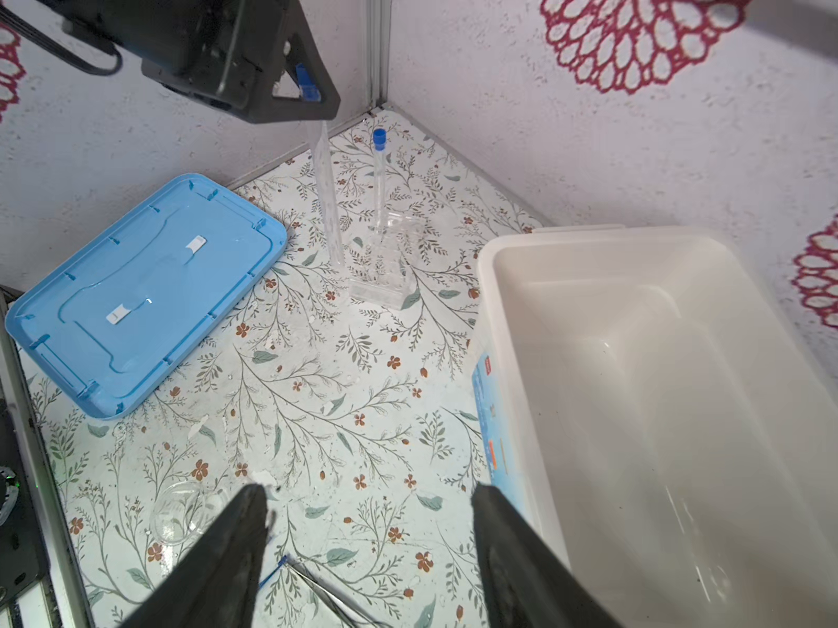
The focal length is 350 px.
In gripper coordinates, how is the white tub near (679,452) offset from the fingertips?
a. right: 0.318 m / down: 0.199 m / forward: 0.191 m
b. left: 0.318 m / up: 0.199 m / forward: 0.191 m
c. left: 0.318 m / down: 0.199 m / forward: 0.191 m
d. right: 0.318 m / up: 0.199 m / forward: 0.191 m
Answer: a
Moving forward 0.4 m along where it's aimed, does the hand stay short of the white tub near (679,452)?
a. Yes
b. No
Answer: b
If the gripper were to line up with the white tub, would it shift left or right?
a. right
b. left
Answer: a
